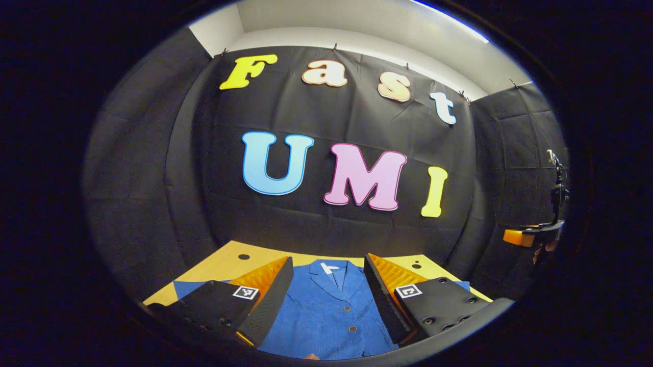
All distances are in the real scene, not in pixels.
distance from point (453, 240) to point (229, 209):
136.8 centimeters.
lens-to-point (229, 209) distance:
72.5 centimeters.
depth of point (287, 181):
70.7 centimeters.
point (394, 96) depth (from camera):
71.0 centimeters.
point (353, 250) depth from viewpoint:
77.9 centimeters.
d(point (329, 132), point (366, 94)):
32.6 centimeters.
